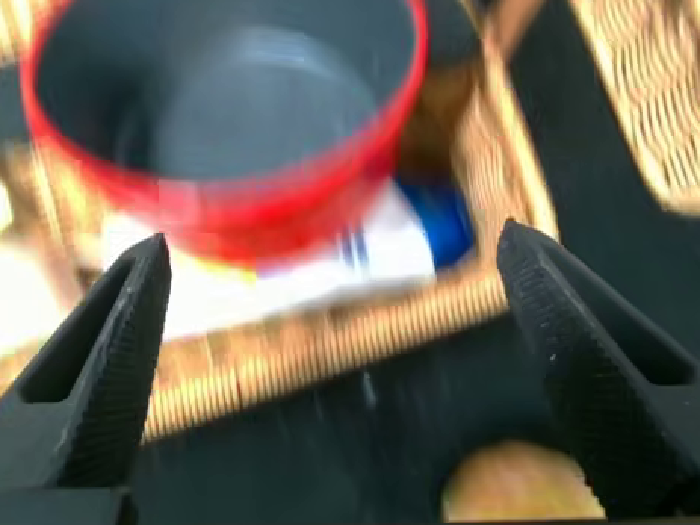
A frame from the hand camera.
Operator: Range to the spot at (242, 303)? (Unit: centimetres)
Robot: 22.0 cm.
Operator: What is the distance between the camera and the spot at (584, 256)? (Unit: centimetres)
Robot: 26.7 cm.
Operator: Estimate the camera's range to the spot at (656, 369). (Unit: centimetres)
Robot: 8.9 cm.
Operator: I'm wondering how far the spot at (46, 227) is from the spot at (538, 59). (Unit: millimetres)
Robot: 282 mm.
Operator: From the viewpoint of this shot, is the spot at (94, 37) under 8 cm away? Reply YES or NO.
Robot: NO.
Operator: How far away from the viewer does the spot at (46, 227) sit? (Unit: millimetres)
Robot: 247 mm.
